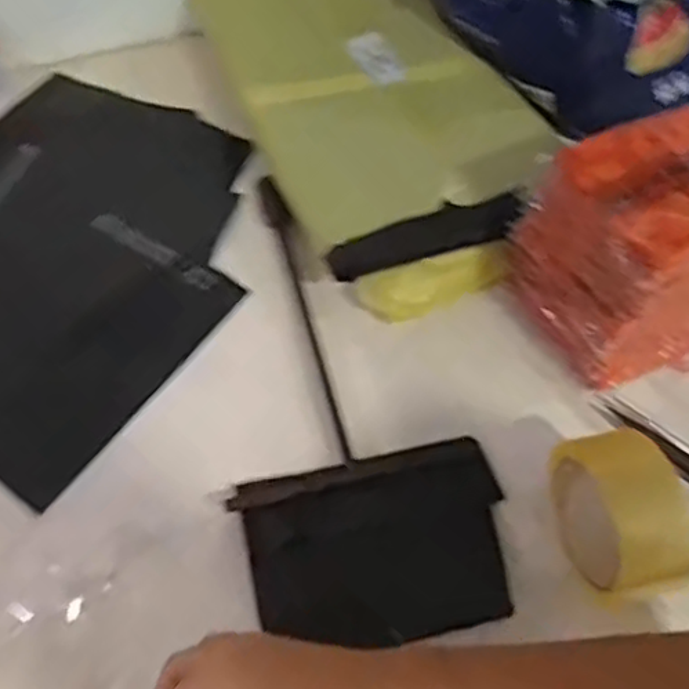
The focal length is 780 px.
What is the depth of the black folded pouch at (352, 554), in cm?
52.5
